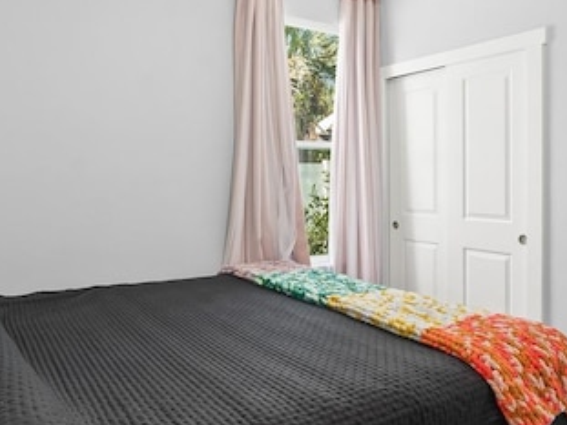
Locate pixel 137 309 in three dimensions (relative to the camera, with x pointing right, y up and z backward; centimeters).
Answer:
(-60, -39, -222)

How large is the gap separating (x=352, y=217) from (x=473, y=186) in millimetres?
888

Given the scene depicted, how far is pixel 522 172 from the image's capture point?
305 cm

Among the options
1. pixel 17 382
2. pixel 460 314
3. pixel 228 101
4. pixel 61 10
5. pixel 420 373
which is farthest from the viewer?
pixel 228 101

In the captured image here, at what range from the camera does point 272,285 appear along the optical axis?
8.32 ft

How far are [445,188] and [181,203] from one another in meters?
1.74

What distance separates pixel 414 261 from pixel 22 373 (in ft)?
9.86

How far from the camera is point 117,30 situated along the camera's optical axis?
297 cm

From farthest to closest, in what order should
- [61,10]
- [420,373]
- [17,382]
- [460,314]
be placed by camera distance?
1. [61,10]
2. [460,314]
3. [420,373]
4. [17,382]

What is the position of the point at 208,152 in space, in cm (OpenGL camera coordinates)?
(-47, 39, -333)

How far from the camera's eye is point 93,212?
9.69ft

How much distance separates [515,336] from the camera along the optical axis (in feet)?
5.58

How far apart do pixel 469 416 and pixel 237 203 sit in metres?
2.14

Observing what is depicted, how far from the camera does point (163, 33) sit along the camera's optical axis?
3119mm

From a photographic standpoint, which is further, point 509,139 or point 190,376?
point 509,139

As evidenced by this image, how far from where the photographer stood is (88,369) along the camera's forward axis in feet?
5.09

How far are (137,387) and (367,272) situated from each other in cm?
264

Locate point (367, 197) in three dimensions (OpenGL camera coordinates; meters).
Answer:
(0.61, 0.12, -3.87)

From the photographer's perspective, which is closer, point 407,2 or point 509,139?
point 509,139

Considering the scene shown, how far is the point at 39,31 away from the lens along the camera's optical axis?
2737 millimetres

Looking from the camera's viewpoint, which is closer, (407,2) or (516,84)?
(516,84)

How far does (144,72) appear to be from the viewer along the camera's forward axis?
10.1 ft

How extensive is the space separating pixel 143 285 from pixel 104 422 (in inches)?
58.4
